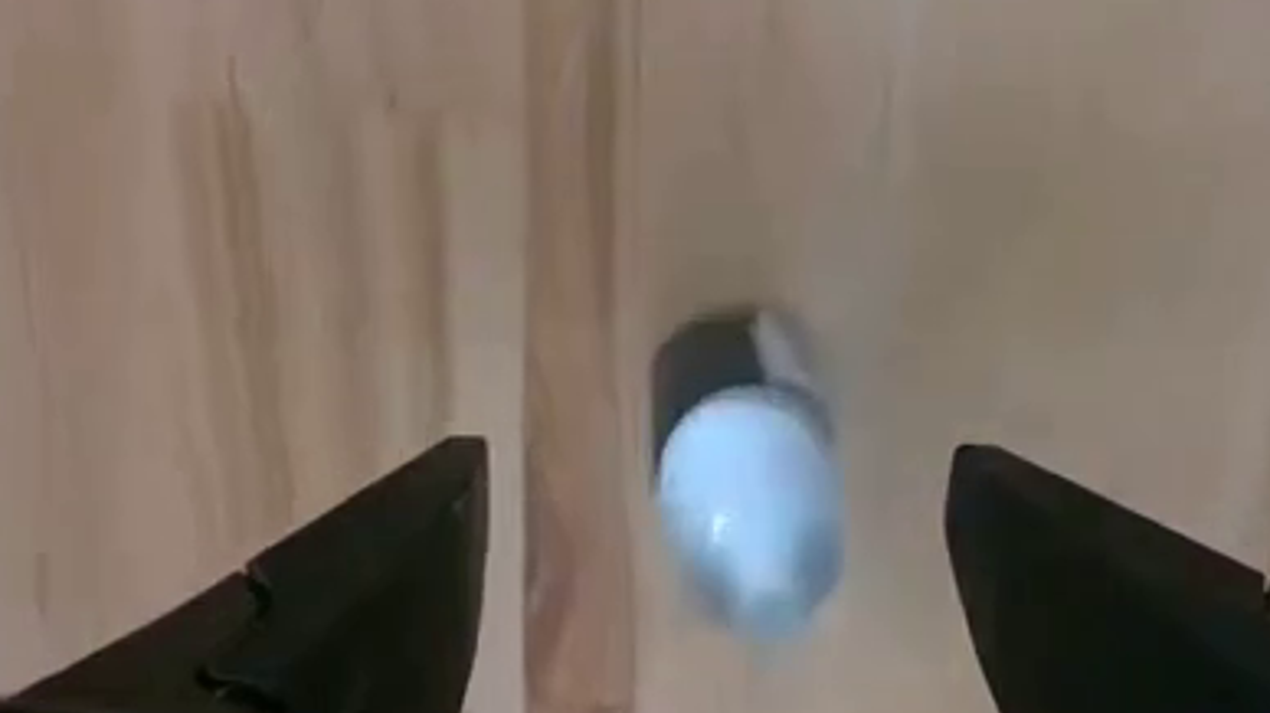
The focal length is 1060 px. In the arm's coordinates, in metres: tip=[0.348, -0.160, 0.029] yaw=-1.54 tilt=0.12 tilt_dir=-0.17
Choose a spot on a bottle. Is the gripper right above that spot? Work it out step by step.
Bottle: at (747, 502)
Spot straight below the gripper: (741, 498)
Gap right in the picture ≈ 0.000 m
Gap up in the picture ≈ 0.003 m
Picture right, in the arm's axes = (cos(yaw), sin(yaw)) = (cos(-1.54), sin(-1.54)) = (0.031, -1.000)
Picture up, in the arm's axes = (-sin(yaw), cos(yaw)) = (1.000, 0.031)
Move = gap right · picture right + gap up · picture up = 0.000 · (0.031, -1.000) + 0.003 · (1.000, 0.031) = (0.003, 0.000) m
New position = tip + move = (0.348, -0.160) + (0.003, 0.000) = (0.351, -0.160) m
Length of the move = √(0.003² + 0.000²) = 0.003 m
Lined up (within 0.02 m)? 0.003 < 0.02, so yes
